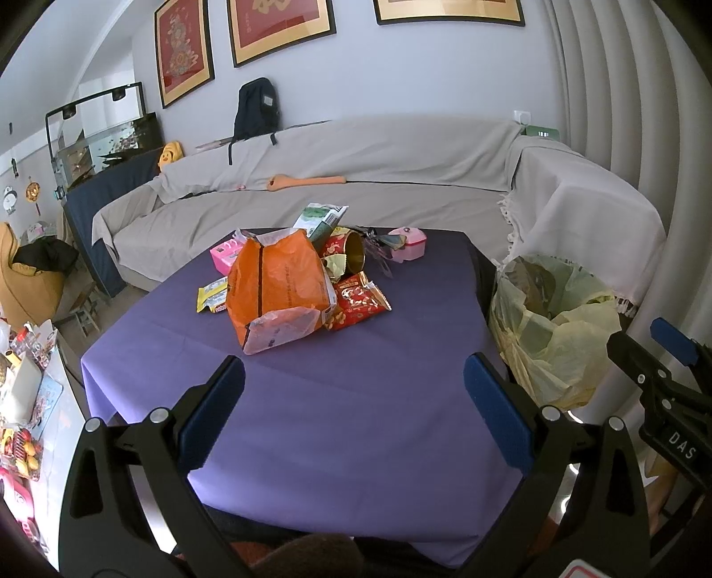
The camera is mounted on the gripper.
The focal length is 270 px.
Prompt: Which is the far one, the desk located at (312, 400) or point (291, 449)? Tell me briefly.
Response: Looks like the desk located at (312, 400).

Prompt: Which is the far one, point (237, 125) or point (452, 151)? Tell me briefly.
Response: Looks like point (237, 125).

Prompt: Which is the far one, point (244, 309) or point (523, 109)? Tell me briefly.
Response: Looks like point (523, 109).

